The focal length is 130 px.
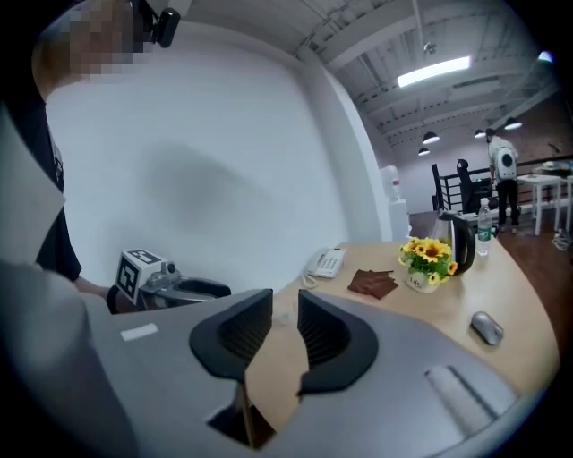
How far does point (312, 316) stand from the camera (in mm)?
82

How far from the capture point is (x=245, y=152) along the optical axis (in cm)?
61.0

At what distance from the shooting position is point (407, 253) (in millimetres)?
361

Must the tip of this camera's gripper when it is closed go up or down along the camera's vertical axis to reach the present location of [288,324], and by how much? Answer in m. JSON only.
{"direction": "down", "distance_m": 0.292}

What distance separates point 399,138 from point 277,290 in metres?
6.20

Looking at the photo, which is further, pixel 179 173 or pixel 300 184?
pixel 300 184

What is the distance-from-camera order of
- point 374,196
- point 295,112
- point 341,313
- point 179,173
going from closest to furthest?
point 341,313, point 179,173, point 295,112, point 374,196

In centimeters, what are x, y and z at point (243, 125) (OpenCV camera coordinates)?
(-23.9, -53.5, 60.6)

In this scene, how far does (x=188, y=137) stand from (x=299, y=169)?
2.087 feet

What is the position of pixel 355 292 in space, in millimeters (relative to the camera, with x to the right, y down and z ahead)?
(263, 261, 463)

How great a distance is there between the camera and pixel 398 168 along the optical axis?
12.987 ft

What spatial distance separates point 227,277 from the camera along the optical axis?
0.51m

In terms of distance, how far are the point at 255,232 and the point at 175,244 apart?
33.4cm

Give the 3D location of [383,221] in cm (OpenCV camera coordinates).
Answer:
(92.0, -4.3, 114.6)

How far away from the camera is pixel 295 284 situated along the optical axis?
2.198 ft

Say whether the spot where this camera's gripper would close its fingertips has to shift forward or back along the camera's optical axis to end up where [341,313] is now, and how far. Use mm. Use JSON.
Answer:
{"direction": "back", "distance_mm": 39}

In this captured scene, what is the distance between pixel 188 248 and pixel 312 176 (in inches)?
32.82

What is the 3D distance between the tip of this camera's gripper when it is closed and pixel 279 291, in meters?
0.61

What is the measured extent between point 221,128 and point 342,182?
1.03 meters

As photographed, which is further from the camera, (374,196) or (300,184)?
(374,196)

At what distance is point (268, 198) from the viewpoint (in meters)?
0.67

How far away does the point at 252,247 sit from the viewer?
594mm

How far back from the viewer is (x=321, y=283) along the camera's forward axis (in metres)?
0.61

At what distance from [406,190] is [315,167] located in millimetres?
5161

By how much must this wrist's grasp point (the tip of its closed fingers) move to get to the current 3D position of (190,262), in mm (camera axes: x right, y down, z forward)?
(-356, 84, 325)

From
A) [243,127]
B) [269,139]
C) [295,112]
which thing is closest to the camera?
[243,127]

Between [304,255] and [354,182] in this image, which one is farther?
[354,182]
